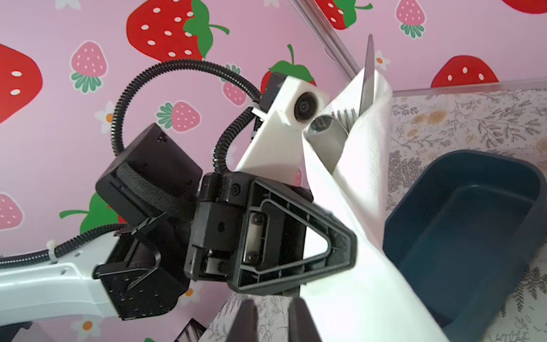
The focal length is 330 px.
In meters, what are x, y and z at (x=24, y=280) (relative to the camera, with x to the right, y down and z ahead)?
(-0.217, 0.087, 0.303)

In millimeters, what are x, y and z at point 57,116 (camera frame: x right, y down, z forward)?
(-430, -104, 655)

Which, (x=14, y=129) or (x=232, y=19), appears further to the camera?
(x=232, y=19)

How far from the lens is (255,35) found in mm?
808

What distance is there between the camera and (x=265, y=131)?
234 millimetres

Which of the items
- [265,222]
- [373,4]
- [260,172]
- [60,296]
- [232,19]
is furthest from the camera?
[232,19]

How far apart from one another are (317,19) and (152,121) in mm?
486

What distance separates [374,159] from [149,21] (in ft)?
2.259

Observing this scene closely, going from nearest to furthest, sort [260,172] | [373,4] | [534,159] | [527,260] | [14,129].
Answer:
[260,172] → [527,260] → [534,159] → [14,129] → [373,4]

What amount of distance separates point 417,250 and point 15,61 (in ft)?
2.535

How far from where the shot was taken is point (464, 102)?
25.90 inches

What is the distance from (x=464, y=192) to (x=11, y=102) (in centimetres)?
81.1

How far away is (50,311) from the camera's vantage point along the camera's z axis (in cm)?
31.6

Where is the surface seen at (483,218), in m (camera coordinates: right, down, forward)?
(0.297, 0.060, 0.486)

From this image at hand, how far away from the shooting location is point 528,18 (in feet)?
1.708

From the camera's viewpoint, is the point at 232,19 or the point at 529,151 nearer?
the point at 529,151

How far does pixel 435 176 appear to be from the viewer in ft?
1.720

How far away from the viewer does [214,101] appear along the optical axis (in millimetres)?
785

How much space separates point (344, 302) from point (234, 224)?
8.1 centimetres

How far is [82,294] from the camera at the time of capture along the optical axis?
305 millimetres

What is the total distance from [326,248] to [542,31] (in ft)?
1.942

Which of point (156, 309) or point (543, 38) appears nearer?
point (156, 309)

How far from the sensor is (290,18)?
2.762 ft
